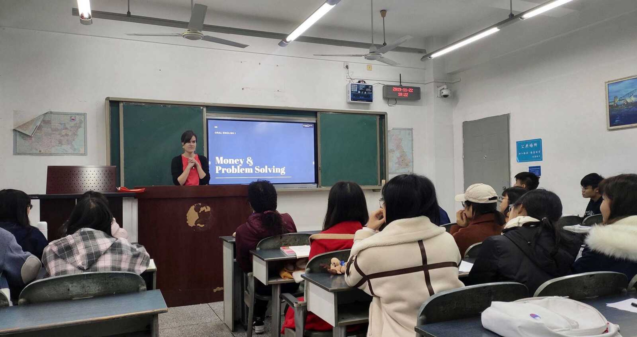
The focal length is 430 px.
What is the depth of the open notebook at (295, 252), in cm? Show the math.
Edge pixels: (280, 249), (310, 247)
Actual span ≈ 19.3 cm
Span in pixels = √((310 - 280)² + (249 - 247)²) = 30 px
Depth = focal length × actual span / span in pixels = 430 × 19.3 / 30 = 276.6 cm
